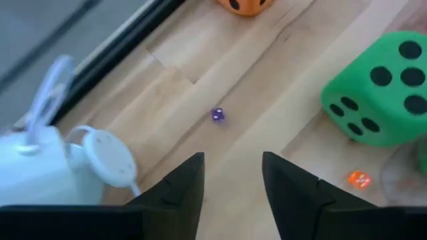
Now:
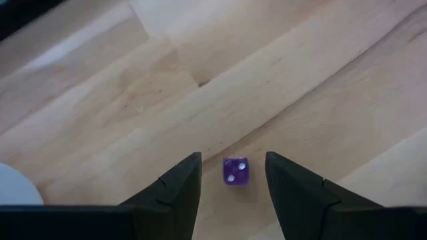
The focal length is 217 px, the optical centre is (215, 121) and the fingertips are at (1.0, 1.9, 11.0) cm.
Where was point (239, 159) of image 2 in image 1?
[218, 108]
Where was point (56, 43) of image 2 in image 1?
[121, 80]
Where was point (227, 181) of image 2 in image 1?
[214, 118]
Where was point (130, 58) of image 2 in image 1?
[158, 79]
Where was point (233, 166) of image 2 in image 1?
[215, 111]
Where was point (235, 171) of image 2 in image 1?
[217, 113]
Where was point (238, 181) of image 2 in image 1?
[219, 117]
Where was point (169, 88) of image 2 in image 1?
[179, 88]
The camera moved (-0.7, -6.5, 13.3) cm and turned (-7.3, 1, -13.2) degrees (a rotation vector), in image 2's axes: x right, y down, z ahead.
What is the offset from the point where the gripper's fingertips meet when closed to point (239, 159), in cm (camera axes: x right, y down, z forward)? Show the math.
In image 1: (218, 108)
Lens distortion: small
Corrected for the turn = (218, 108) rotated by (7.3, -1, 13.2) degrees = (220, 81)
Parallax in y = 81 − 159 = -78 px
Pixels from centre = 81 − 121 = -40 px
Depth = (focal length × move down − pixels from centre × move ahead) / parallax = (217 × (-6.5) − (-40) × 13.3) / (-78) = (-1410.5 − (-532)) / (-78) = -878.5 / (-78) = 11.3 cm
Right of the camera = (x − centre x) × depth / focal length = (239 − 215) × 11.3 / 217 = 1.2 cm
Down from the camera = (y − centre y) × depth / focal length = (159 − 121) × 11.3 / 217 = 2.0 cm
From the fingertips = (right, down, depth) − fingertips = (1.2, 2.0, 11.3) − (1.0, 1.9, 11.0) = (0.2, 0.1, 0.3) cm
Would closing now pinch that exact spot? yes
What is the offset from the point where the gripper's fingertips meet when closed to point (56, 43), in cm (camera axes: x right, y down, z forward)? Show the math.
In image 1: (121, 80)
Lens distortion: small
Corrected for the turn = (121, 80) rotated by (7.3, -1, 13.2) degrees = (128, 28)
Parallax in x = 128 − 56 = 72 px
Pixels from centre = 128 − 215 = -87 px
Depth = (focal length × move right − pixels from centre × move ahead) / parallax = (217 × (-0.7) − (-87) × 13.3) / 72 = (-151.9 − (-1157.1)) / 72 = 1005.2 / 72 = 14.0 cm
Right of the camera ≈ -10.4 cm
Down from the camera ≈ -5.2 cm
From the fingertips = (right, down, depth) − fingertips = (-10.4, -5.2, 14.0) − (1.0, 1.9, 11.0) = (-11.4, -7.1, 3.0) cm
Would closing now pinch that exact spot? no
